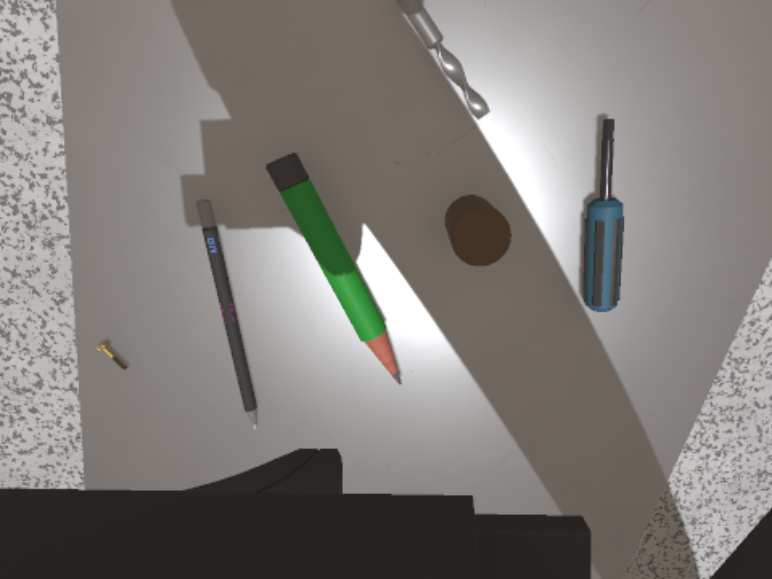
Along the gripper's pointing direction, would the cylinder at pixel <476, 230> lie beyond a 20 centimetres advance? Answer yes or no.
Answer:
No
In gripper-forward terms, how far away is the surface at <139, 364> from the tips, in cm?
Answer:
About 13.1 centimetres
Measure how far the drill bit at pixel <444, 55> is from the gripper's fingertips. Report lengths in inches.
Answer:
About 7.4 inches
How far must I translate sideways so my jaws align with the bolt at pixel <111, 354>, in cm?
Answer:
Left: 16.1 centimetres
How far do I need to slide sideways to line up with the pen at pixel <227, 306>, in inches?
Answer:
Left: 3.5 inches
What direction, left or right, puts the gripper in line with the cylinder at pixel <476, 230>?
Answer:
Right
